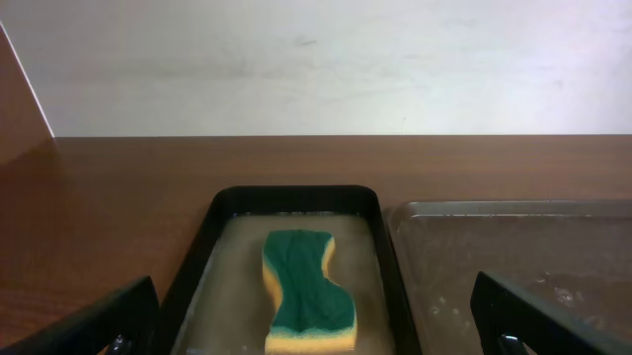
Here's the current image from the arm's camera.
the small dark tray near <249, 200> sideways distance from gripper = 8.4cm left
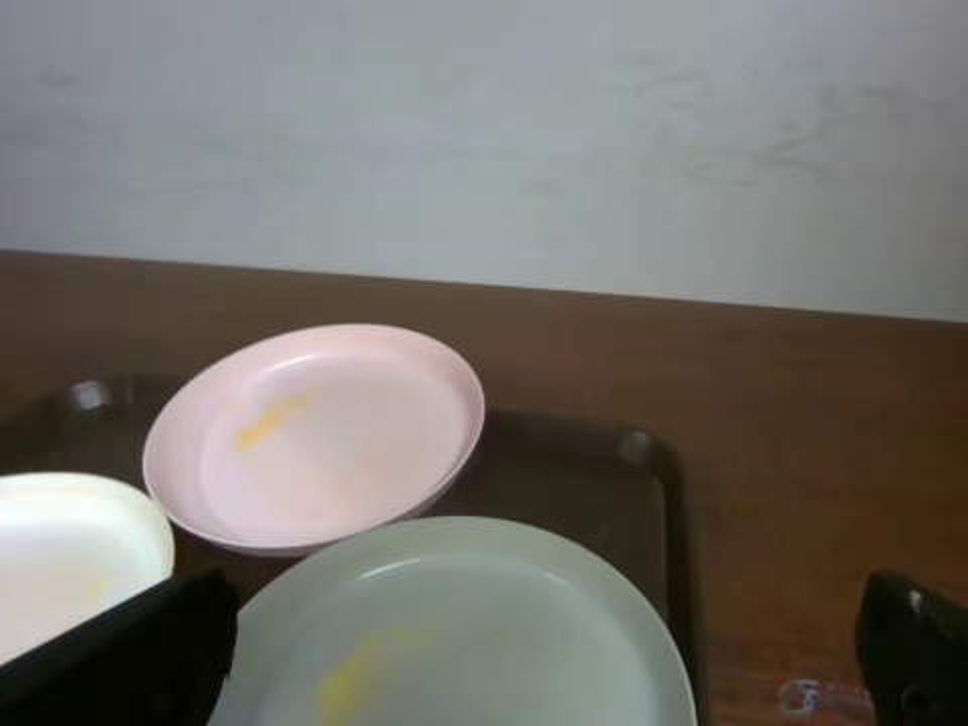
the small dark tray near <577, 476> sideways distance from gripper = 1.9cm right
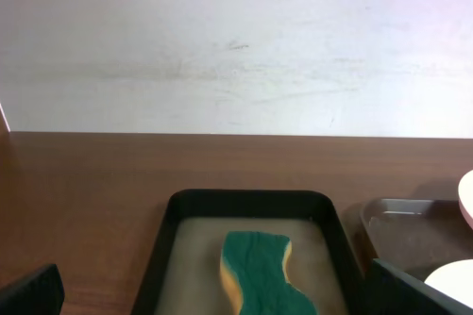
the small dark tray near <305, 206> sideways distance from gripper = 10.9cm right
